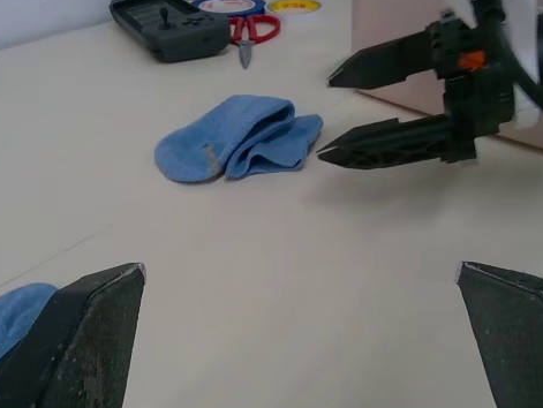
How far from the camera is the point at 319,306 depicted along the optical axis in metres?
0.236

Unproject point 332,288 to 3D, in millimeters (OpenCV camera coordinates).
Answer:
(33, 46, 245)

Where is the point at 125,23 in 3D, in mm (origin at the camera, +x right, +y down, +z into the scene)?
(-182, -223, 569)

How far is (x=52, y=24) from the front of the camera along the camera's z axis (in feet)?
1.973

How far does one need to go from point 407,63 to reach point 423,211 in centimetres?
10.0

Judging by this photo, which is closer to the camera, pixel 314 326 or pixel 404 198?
pixel 314 326

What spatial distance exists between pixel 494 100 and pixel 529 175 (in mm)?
132

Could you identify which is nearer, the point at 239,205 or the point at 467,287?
the point at 467,287

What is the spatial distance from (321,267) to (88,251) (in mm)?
140

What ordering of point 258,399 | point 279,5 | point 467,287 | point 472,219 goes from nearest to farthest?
point 467,287 < point 258,399 < point 472,219 < point 279,5

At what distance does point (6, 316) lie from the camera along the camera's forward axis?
216 millimetres

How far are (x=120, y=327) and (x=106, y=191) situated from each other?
0.257 metres

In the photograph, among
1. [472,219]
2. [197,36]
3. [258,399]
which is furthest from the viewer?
[197,36]

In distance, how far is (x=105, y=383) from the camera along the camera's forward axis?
2.87 inches

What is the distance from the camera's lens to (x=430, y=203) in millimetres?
304

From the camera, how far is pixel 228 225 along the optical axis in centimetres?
29.1

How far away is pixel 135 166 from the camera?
348 millimetres

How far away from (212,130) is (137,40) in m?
0.259

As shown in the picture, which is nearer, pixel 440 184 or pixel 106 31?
pixel 440 184

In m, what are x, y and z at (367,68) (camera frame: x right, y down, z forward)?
(0.066, -0.093, 0.321)

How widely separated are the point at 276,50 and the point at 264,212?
31.9cm

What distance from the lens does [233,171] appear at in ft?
1.093

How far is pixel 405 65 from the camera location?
1.019 feet
